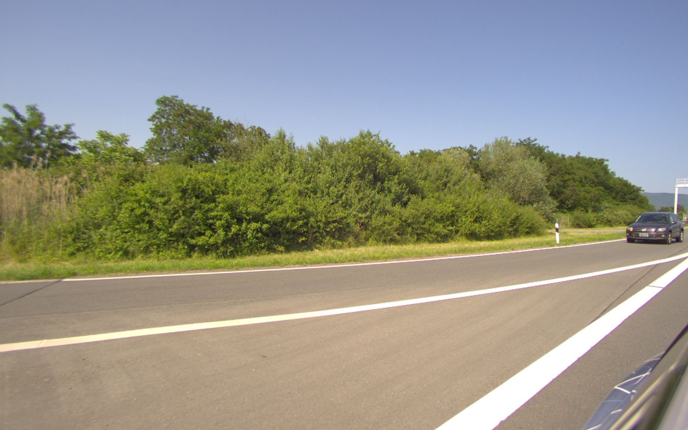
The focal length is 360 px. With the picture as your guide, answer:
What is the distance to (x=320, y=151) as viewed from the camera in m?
21.5

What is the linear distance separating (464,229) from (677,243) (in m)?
10.2

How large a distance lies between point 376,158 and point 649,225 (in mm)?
15053

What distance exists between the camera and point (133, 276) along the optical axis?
8.91 metres

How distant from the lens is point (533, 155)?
157ft

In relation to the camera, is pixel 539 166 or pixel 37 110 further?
pixel 539 166

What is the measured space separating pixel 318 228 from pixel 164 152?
33.4 meters

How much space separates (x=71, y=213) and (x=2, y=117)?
60.5ft

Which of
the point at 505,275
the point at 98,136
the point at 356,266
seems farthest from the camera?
the point at 98,136

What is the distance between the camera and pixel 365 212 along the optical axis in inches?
775

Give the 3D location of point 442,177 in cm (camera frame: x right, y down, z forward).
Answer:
(740, -272, 2695)

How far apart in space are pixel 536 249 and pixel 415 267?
7748 millimetres

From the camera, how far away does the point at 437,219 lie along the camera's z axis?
2136 cm

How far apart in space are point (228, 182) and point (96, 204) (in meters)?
4.97

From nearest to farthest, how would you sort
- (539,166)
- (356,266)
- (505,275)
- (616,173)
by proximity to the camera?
1. (505,275)
2. (356,266)
3. (539,166)
4. (616,173)

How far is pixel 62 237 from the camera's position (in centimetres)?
1321

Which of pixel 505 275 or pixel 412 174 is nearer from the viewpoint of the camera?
pixel 505 275

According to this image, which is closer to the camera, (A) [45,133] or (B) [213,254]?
(B) [213,254]

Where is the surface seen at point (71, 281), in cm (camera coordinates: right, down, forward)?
(-625, 148, 814)

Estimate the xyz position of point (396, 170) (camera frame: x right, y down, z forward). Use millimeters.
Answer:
(3281, -2717, 22546)

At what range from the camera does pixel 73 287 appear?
24.2 ft

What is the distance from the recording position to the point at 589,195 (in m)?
54.2

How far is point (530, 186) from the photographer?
46952 millimetres
